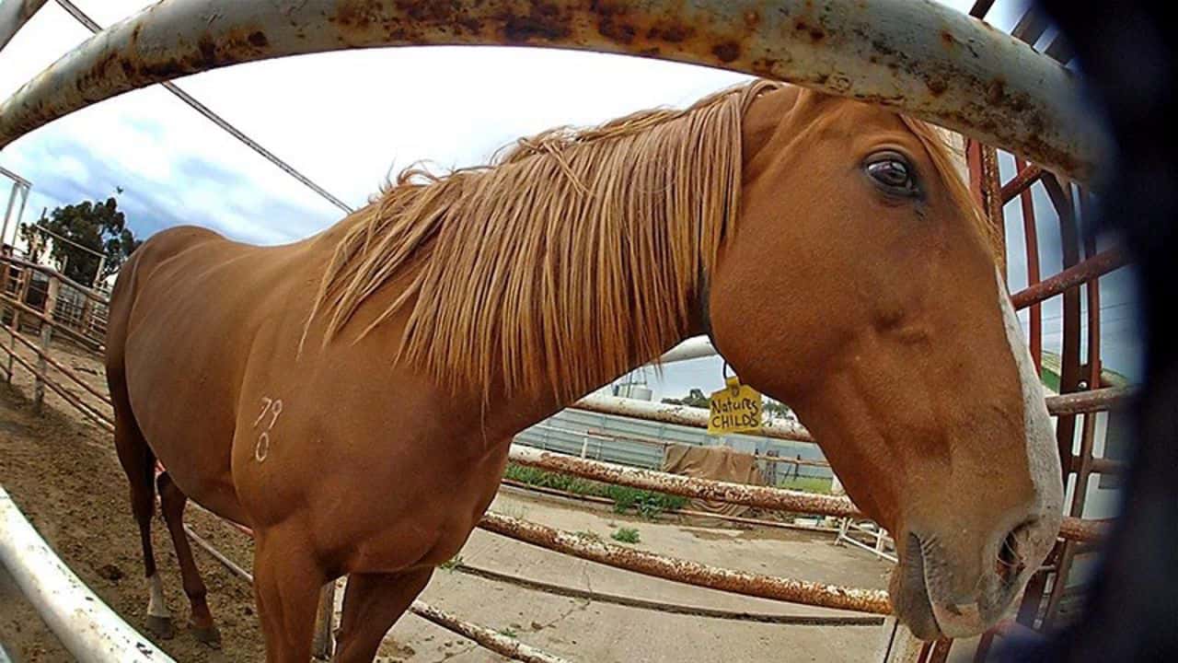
camera-to-chestnut horse at (566, 308) distance ... 41.5 in.
the spot at (267, 492) camera depth ... 45.5 in.
farther from viewpoint the spot at (880, 136) vs the spot at (893, 4) ... The spot at (880, 136).
camera range to the spot at (599, 350) ... 41.7 in.
